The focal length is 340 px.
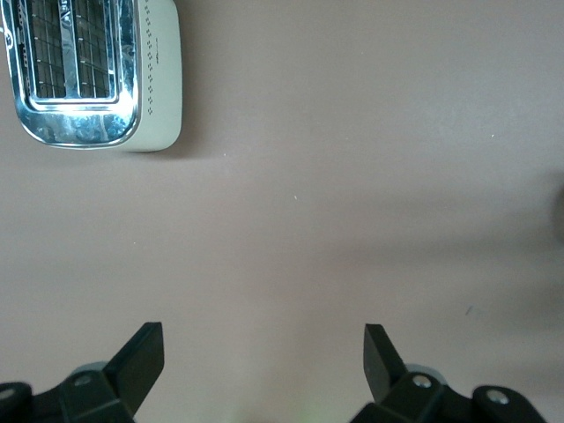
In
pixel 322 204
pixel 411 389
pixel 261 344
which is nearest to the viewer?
pixel 411 389

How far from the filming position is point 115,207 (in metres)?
0.59

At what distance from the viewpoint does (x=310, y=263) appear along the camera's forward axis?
23.62 inches

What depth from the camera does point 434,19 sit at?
536mm

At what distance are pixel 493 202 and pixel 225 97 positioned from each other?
484 millimetres

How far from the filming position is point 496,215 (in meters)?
0.58

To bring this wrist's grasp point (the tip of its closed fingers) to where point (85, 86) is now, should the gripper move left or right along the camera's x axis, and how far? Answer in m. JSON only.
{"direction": "left", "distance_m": 0.232}

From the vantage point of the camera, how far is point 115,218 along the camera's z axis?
595mm

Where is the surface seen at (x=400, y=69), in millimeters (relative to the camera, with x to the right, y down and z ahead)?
(187, -236, 548)

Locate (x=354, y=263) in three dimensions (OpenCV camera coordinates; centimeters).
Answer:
(12.2, 8.5, 59.9)

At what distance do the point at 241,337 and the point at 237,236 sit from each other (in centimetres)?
19.0

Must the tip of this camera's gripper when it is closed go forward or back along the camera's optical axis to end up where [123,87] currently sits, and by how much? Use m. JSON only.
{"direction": "forward", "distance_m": 0.236}

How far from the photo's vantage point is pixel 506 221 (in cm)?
58.2

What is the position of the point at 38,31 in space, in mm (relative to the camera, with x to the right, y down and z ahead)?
(-292, -218, 403)

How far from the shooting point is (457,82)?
55.0 cm

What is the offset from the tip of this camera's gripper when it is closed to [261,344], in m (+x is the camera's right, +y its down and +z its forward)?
(-0.033, 0.174, 0.461)

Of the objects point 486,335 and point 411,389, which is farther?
point 486,335

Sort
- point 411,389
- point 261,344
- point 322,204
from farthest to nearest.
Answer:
point 261,344 → point 322,204 → point 411,389

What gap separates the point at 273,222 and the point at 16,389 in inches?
19.42

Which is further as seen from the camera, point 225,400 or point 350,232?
point 225,400

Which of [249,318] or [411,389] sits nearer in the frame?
[411,389]

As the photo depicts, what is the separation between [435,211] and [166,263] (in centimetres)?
47.8

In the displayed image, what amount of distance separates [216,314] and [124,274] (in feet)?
0.59

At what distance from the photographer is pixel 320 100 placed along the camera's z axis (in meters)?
0.56

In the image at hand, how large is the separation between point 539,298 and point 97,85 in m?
0.77

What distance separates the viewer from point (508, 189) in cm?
57.4

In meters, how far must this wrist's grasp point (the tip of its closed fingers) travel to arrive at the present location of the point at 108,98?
0.37
